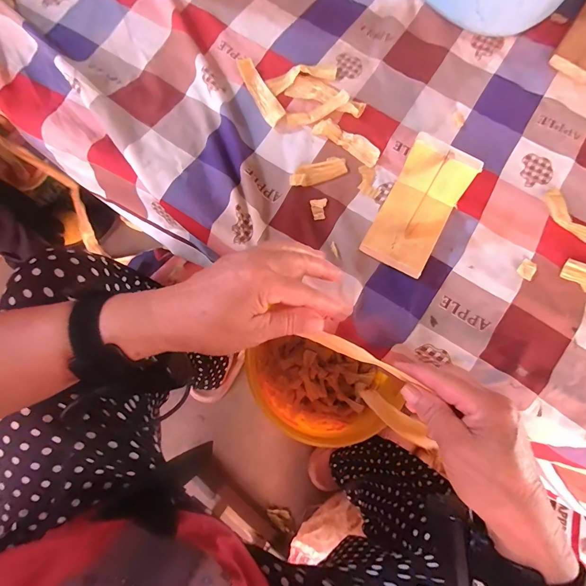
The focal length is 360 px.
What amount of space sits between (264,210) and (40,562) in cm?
37.6

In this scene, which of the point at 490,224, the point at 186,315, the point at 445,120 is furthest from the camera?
the point at 445,120

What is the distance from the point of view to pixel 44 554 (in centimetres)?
23.5

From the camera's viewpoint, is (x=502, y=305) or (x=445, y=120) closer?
(x=502, y=305)

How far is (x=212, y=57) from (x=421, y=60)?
0.30 m

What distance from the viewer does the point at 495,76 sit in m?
0.51

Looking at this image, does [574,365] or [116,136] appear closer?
[574,365]

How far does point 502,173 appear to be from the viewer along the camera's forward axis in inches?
18.70

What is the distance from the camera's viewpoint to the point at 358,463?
2.035 ft

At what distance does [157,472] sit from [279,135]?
43.1 cm

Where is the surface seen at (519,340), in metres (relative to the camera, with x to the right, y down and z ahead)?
(0.254, 0.053, 0.406)

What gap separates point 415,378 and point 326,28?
53.2cm

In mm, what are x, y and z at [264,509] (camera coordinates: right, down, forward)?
(-55, 420, 703)

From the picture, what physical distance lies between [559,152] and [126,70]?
0.60 m

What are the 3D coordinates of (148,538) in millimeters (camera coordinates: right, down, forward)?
(-111, 188, 277)

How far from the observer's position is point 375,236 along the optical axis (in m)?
0.42

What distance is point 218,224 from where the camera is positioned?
451mm

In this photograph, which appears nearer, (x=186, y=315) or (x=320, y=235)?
(x=186, y=315)

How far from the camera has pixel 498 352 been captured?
0.40 m

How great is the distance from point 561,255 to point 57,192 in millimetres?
966

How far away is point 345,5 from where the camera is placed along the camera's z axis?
0.55 meters

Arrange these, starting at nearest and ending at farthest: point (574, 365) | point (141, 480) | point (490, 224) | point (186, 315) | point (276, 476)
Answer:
point (186, 315), point (141, 480), point (574, 365), point (490, 224), point (276, 476)

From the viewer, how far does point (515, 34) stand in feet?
1.67
